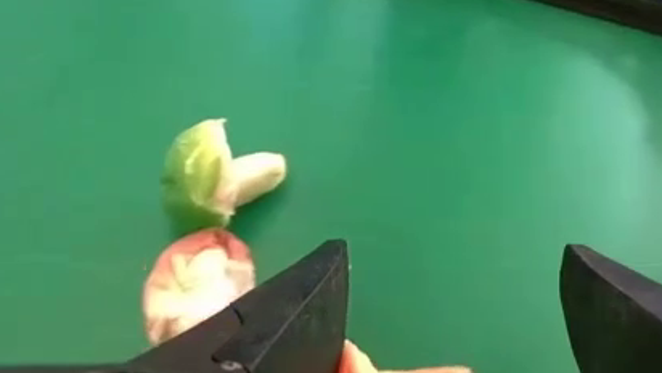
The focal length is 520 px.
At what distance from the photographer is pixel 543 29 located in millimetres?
235

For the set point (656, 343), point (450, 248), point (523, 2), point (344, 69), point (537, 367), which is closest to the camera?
point (656, 343)

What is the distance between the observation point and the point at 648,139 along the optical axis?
18.2 cm

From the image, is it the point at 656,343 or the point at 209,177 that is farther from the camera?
the point at 209,177

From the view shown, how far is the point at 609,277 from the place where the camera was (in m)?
0.082

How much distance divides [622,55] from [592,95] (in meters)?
0.046

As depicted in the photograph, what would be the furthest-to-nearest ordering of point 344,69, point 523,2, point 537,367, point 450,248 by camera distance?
point 523,2 > point 344,69 > point 450,248 > point 537,367

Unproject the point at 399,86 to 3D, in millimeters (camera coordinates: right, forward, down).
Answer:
(26, 191, -37)

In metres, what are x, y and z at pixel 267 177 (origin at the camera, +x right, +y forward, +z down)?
(-0.016, 0.143, -0.002)

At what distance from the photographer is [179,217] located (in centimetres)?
13.5

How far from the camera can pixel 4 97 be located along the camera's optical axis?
167 mm

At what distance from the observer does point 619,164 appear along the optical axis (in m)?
0.170

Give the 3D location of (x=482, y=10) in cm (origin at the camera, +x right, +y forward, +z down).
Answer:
(7.3, 24.2, -8.5)

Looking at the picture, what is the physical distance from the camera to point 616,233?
0.483 ft

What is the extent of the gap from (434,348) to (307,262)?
0.146ft

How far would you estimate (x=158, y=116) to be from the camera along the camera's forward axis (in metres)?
0.167

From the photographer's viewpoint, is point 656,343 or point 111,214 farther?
point 111,214

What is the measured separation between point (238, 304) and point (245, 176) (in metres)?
0.064

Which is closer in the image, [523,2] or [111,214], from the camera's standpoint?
[111,214]

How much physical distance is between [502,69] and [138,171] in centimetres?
14.0

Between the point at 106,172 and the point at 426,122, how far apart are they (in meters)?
0.098

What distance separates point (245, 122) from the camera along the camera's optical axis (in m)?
0.168

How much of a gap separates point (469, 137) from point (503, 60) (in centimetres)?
5.9
